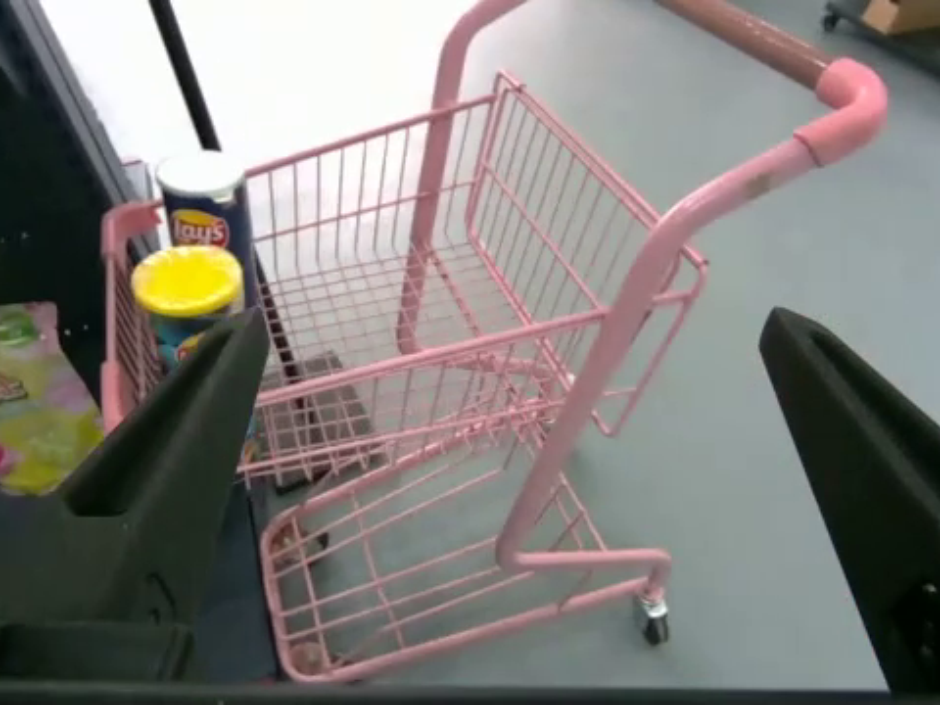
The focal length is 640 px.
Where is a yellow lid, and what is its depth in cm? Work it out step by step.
Location: (187, 281)
Edges: (132, 281), (241, 281)
Size in pixels = 241 − 132 = 109 px
Physical size ≈ 6.9 cm
Distance from the camera = focal length × physical size ÷ size in pixels = 640 × 6.9 ÷ 109 = 40.5 cm
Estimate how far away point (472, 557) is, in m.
1.111
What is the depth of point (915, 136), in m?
2.139
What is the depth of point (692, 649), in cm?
104.2
